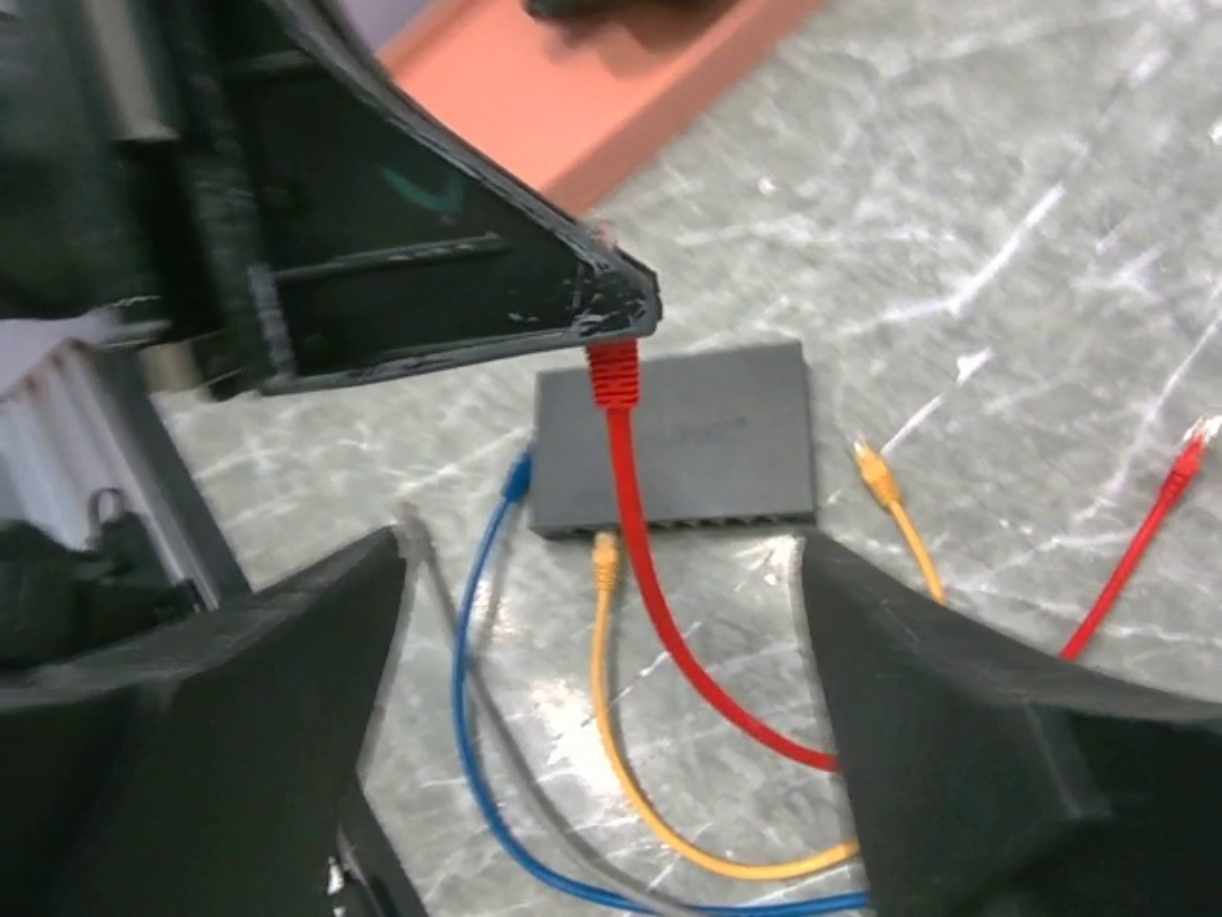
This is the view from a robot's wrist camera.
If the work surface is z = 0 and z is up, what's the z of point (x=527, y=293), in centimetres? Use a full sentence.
Relative to the work surface, the height of point (x=527, y=293) is 27.8 centimeters.
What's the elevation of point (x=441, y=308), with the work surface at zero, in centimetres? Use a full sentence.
Relative to the work surface, the height of point (x=441, y=308) is 28.2 centimeters.
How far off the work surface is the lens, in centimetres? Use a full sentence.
The camera is 40.8 centimeters above the work surface.
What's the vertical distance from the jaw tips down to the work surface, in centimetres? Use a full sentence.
The tool tip's height over the work surface is 26.9 centimeters.
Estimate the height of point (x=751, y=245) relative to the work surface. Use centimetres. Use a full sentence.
Point (x=751, y=245) is 0.0 centimeters above the work surface.
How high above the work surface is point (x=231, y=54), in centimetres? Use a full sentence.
Point (x=231, y=54) is 32.9 centimeters above the work surface.
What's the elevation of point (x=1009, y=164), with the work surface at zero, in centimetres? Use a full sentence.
Measured up from the work surface, point (x=1009, y=164) is at 0.0 centimeters.
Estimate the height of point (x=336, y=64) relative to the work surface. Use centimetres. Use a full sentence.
Point (x=336, y=64) is 32.2 centimeters above the work surface.
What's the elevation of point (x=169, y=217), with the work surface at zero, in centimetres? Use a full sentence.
Measured up from the work surface, point (x=169, y=217) is at 31.9 centimeters.
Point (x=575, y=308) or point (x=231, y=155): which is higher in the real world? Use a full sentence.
The one that's higher is point (x=231, y=155).
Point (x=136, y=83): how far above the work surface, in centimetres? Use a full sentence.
Point (x=136, y=83) is 33.8 centimeters above the work surface.
